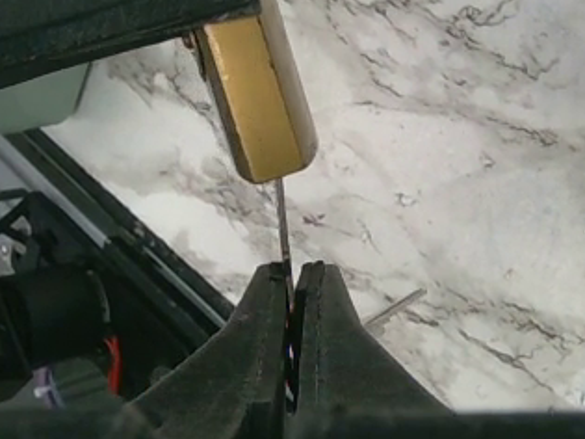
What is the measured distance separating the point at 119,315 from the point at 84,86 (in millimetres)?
154

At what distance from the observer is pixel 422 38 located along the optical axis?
12.51 inches

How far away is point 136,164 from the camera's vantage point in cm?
46.6

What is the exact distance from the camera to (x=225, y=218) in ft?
1.369

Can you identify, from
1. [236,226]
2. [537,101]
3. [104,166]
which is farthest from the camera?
[104,166]

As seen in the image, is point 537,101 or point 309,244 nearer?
point 537,101

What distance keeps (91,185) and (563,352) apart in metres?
0.330

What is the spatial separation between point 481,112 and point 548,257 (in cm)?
6.7

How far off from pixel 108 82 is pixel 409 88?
228mm

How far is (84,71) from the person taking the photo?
0.477 metres

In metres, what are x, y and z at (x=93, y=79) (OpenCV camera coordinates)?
(-0.130, -0.092, 0.482)

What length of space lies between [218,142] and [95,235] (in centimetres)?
13.9

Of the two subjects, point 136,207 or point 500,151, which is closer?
point 500,151

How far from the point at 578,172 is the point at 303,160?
0.202 metres

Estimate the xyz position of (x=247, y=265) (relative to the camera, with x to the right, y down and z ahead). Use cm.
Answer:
(-2.4, 2.5, 41.1)

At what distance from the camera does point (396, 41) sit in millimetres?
327

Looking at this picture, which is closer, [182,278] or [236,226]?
[236,226]

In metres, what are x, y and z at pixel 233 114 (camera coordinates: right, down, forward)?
(-0.009, -0.016, 0.109)

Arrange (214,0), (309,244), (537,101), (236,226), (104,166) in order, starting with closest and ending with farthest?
(214,0) < (537,101) < (309,244) < (236,226) < (104,166)

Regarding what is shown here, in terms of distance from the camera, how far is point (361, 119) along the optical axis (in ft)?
1.134

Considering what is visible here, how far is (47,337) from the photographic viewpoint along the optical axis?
0.458m

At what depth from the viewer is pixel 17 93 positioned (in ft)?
1.451

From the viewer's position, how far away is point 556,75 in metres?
0.280
